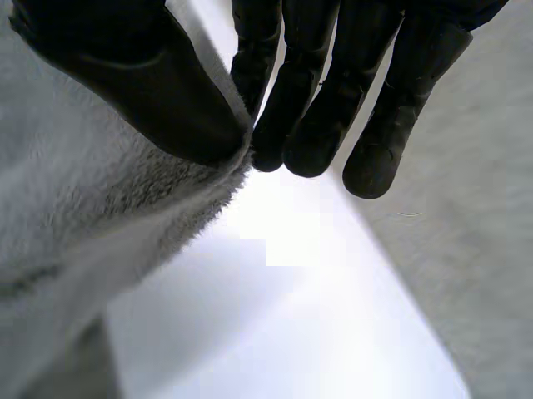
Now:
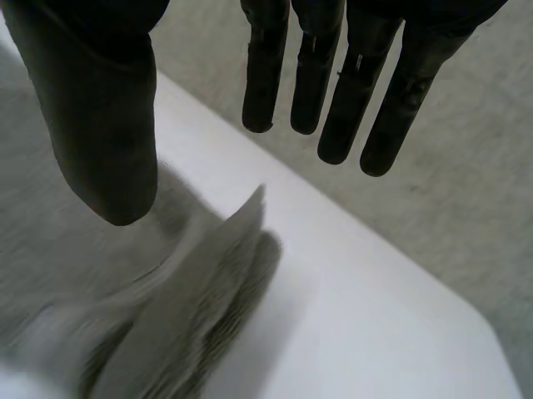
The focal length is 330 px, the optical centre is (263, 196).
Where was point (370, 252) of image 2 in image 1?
[384, 301]
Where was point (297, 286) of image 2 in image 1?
[296, 317]
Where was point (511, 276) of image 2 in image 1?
[517, 376]
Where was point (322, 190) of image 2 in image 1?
[369, 227]
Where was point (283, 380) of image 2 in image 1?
[251, 384]
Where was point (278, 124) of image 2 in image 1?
hidden
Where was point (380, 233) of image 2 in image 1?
[407, 284]
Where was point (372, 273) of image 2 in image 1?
[374, 322]
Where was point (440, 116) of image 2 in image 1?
[504, 206]
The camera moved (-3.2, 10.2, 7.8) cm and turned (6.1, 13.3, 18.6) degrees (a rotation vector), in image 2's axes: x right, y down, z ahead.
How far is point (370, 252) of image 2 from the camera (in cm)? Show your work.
In image 1: (384, 301)
Lens distortion: small
With the camera's turn undone = (384, 301) rotated by (-6.1, -13.3, -18.6) degrees = (337, 301)
Parallax in y = 301 - 252 = 49 px
Pixels from centre = 301 - 196 = 105 px
Depth = (focal length * move down - pixels from centre * move ahead) / parallax = (330 * 10.2 - 105 * 7.8) / 49 = (3366 - 819) / 49 = 2547 / 49 = 52.0 cm
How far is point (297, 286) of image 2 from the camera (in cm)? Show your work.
In image 1: (296, 317)
Lens distortion: small
With the camera's turn undone = (296, 317) rotated by (-6.1, -13.3, -18.6) degrees = (264, 351)
Parallax in y = 351 - 286 = 65 px
Pixels from centre = 351 - 196 = 155 px
Depth = (focal length * move down - pixels from centre * move ahead) / parallax = (330 * 10.2 - 155 * 7.8) / 65 = (3366 - 1209) / 65 = 2157 / 65 = 33.2 cm
